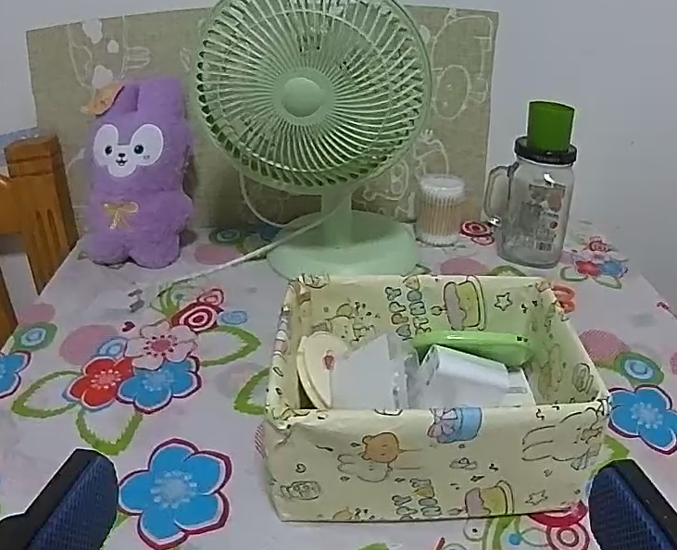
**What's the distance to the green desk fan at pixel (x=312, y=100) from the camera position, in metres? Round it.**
0.46 metres

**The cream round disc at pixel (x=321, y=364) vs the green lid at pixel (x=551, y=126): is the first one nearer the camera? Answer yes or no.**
Yes

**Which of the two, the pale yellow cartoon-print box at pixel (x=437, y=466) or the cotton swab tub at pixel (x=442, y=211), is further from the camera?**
The cotton swab tub

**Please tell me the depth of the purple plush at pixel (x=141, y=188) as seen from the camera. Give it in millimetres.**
613 millimetres

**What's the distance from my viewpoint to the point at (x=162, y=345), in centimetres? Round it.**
51 centimetres

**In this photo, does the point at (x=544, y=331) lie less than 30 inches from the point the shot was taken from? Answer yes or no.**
Yes

